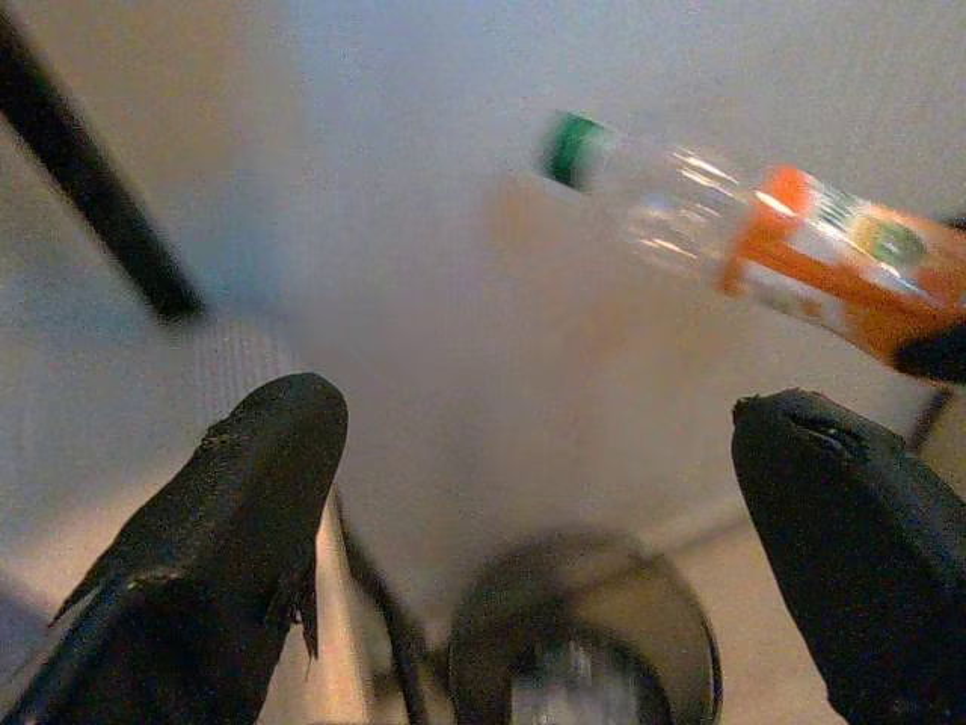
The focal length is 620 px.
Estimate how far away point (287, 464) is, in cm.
7.7
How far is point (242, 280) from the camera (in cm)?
33.8
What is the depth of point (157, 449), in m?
0.255
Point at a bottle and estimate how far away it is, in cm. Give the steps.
Pixel: (873, 272)
Edges: (732, 294), (782, 166)
Apparent span = sqrt((782 - 732)**2 + (294 - 166)**2) = 137 px
Real span ~ 5.3 cm
Depth = focal length * real span / apparent span = 620 * 5.3 / 137 = 24.0 cm
